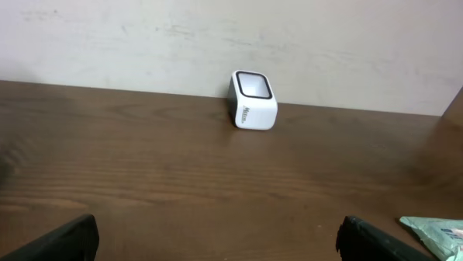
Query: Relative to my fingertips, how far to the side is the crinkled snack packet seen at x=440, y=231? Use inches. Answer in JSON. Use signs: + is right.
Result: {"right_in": 12.0}
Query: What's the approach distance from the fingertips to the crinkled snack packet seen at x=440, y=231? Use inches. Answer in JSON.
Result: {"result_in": 7.1}
